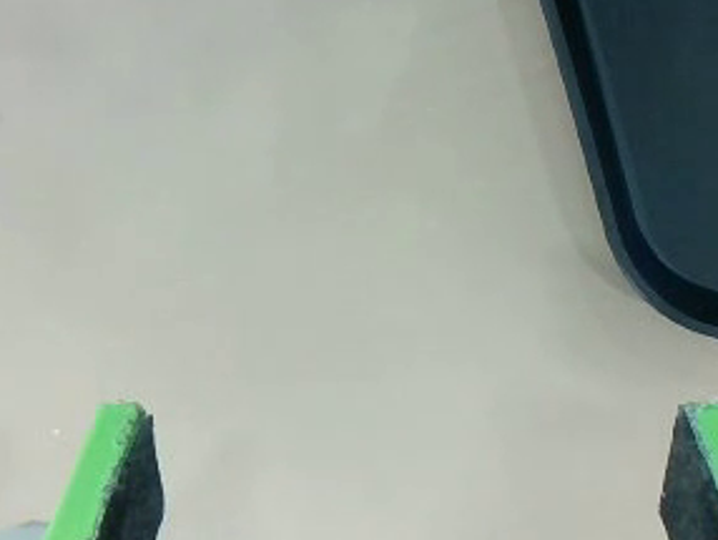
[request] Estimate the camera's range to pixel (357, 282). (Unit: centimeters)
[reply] 33.5 cm
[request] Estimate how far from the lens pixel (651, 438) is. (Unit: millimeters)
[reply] 342 mm
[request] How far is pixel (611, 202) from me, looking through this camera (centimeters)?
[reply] 30.7 cm
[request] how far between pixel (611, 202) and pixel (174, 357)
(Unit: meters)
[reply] 0.175 m
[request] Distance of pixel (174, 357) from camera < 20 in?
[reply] yes
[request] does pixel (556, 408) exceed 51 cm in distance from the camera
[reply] no
